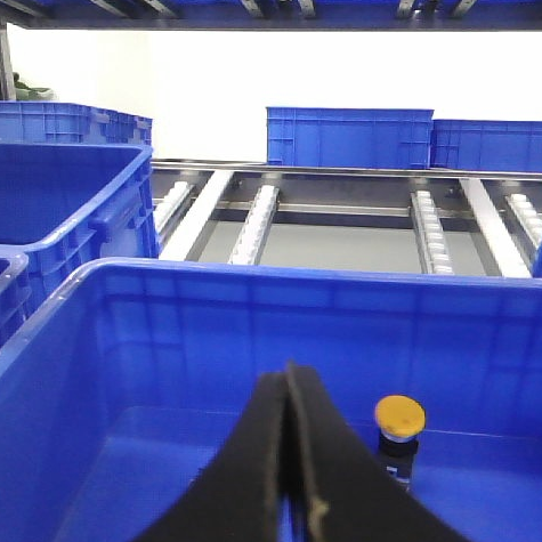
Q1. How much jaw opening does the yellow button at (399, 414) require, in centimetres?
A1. Around 3.8 cm, I'd say.

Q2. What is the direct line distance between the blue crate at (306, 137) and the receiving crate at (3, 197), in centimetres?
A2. It comes to 83.0 cm.

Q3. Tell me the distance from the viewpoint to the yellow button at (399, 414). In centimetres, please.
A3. Around 43.3 cm.

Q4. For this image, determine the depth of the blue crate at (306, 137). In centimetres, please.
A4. 147.1 cm, roughly.

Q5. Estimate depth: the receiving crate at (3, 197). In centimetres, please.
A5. Roughly 83.3 cm.

